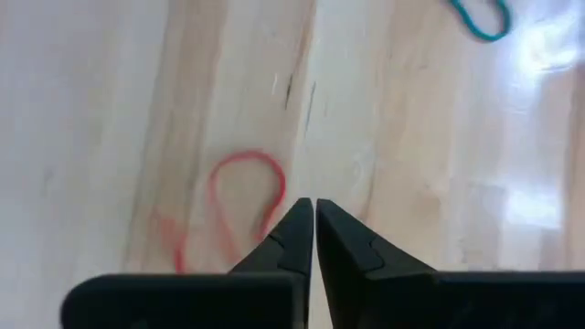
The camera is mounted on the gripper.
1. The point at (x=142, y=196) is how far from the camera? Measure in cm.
Approximately 13 cm
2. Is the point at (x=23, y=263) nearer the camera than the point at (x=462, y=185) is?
Yep
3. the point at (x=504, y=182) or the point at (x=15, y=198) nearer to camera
The point at (x=15, y=198)
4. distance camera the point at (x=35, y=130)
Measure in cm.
Approximately 12 cm
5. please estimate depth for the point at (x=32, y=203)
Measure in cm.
Approximately 12 cm
